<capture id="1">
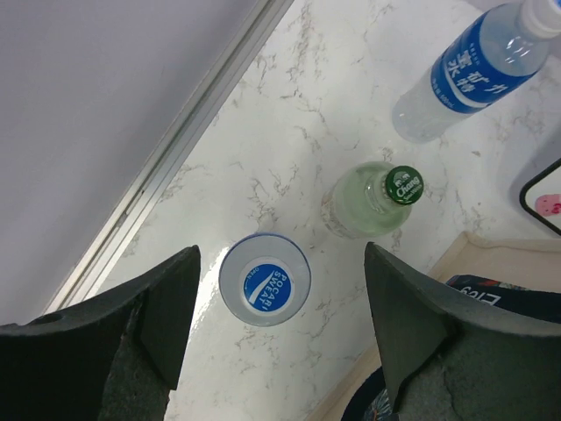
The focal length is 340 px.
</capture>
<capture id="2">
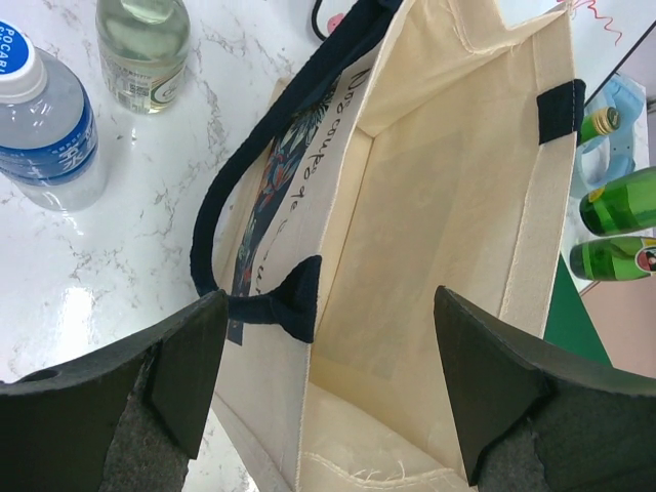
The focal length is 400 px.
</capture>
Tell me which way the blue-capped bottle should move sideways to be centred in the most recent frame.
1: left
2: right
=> 2: right
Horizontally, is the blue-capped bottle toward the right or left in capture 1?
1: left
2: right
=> 2: right
